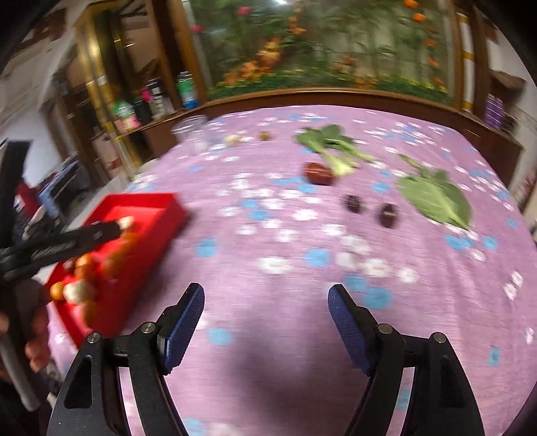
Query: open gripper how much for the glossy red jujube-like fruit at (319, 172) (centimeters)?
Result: Close to 4.3 centimeters.
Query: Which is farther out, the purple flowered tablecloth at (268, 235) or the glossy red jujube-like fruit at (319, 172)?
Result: Probably the glossy red jujube-like fruit.
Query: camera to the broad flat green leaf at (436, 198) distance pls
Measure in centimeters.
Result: About 20.3 centimeters.
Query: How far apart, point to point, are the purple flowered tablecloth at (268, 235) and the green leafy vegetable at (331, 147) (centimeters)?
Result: Roughly 23.4 centimeters in a straight line.
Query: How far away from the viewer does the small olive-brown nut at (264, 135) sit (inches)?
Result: It's about 16.7 inches away.
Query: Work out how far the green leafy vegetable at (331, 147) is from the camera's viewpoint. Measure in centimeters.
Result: 35.1 centimeters or so.
